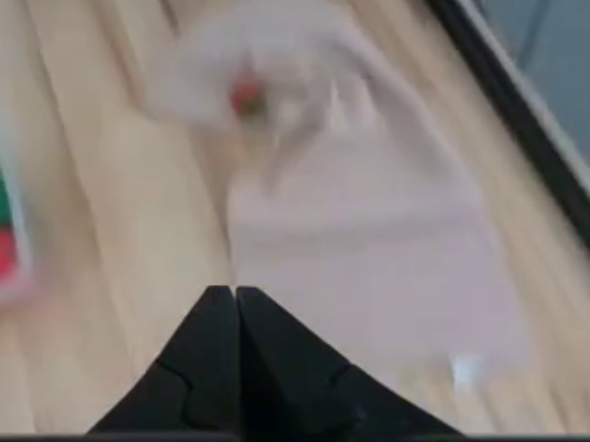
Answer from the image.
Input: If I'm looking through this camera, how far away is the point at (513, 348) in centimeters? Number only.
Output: 51.4
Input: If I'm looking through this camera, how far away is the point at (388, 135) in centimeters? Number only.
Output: 56.0
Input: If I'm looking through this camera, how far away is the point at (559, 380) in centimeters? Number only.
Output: 51.1
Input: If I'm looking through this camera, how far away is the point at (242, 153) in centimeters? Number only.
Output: 56.0
